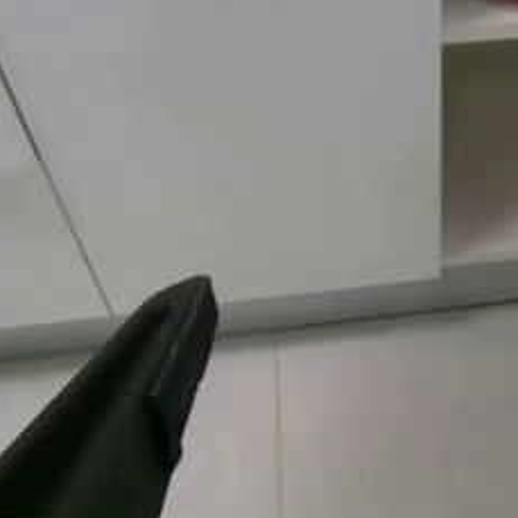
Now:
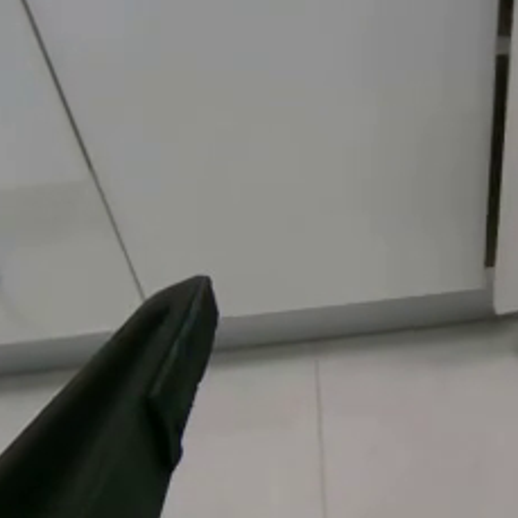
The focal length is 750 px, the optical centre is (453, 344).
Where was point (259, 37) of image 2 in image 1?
[202, 25]
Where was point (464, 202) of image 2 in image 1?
[418, 192]
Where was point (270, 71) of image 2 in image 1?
[215, 59]
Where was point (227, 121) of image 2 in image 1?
[174, 109]
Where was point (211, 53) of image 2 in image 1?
[155, 41]
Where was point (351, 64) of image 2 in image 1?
[297, 52]
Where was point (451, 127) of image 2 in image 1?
[401, 116]
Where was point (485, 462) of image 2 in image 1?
[442, 452]
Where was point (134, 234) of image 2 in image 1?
[86, 223]
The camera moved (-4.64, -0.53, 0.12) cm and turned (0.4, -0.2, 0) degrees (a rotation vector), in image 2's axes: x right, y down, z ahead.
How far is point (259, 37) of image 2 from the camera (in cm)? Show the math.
Same point in image 1: (202, 25)
Lens distortion: small
With the camera's turn undone = (202, 25) rotated by (-0.4, 0.2, 0) degrees = (206, 32)
Shift in x = 206 − 259 = -53 px
Pixels from centre = 206 − 453 = -247 px
Depth = (focal length × move right − pixels from centre × move ahead) / shift = (750 × (-4.64) − (-247) × 0.12) / (-53) = (-3480 − (-29.64)) / (-53) = -3450.36 / (-53) = 65.1 cm
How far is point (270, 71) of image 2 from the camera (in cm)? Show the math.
Same point in image 1: (215, 59)
Lens distortion: small
With the camera's turn undone = (215, 59) rotated by (-0.4, 0.2, 0) degrees = (218, 65)
Shift in x = 218 − 270 = -52 px
Pixels from centre = 218 − 453 = -235 px
Depth = (focal length × move right − pixels from centre × move ahead) / shift = (750 × (-4.64) − (-235) × 0.12) / (-52) = (-3480 − (-28.2)) / (-52) = -3451.8 / (-52) = 66.4 cm
